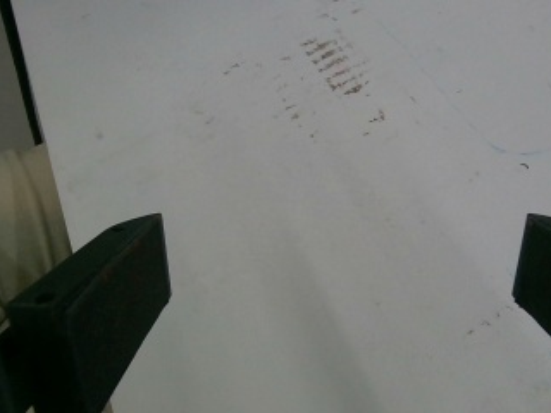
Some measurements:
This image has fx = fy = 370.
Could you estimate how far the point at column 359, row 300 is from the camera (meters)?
Approx. 0.235 meters

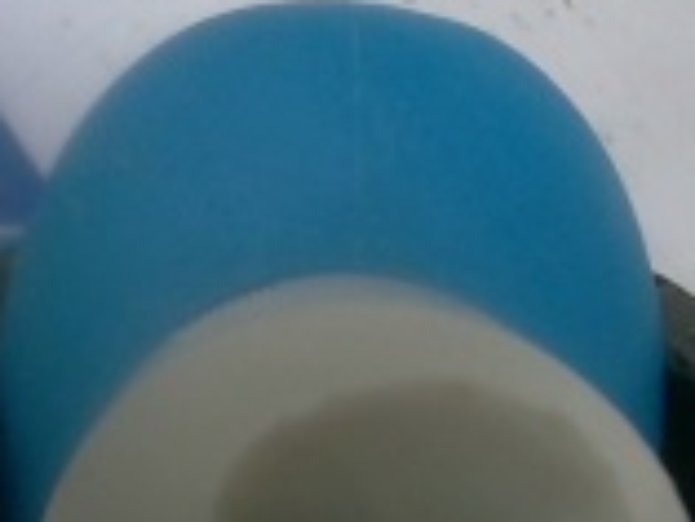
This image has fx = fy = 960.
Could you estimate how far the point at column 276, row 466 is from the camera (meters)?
Approx. 0.054 meters

